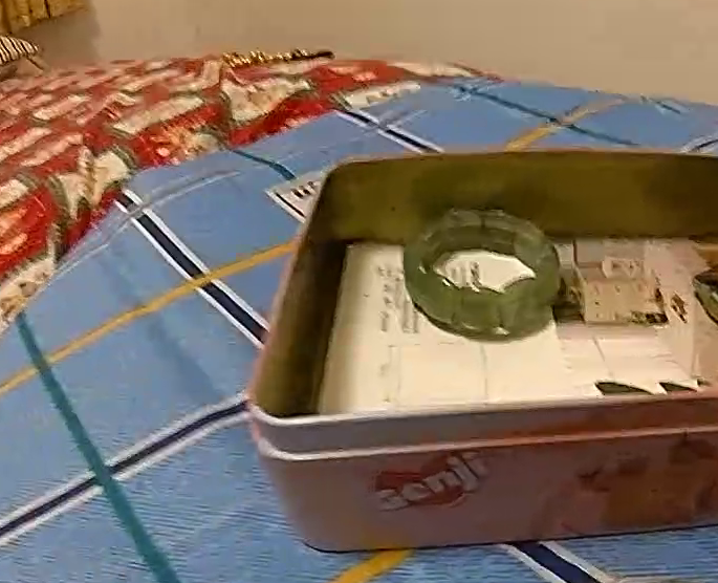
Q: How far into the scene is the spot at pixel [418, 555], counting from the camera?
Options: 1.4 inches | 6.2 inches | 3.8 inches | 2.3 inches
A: 6.2 inches
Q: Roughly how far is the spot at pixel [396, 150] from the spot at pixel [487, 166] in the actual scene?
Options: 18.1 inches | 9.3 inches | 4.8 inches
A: 4.8 inches
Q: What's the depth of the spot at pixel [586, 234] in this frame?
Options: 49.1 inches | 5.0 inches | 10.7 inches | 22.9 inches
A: 10.7 inches
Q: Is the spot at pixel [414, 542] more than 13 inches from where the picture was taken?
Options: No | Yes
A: No
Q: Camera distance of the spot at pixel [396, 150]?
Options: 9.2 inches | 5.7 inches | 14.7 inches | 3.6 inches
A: 14.7 inches
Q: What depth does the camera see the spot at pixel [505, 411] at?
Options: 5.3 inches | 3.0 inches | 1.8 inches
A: 5.3 inches
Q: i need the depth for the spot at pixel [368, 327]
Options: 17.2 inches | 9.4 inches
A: 9.4 inches
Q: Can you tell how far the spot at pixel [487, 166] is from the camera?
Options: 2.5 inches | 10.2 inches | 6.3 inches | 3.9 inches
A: 10.2 inches
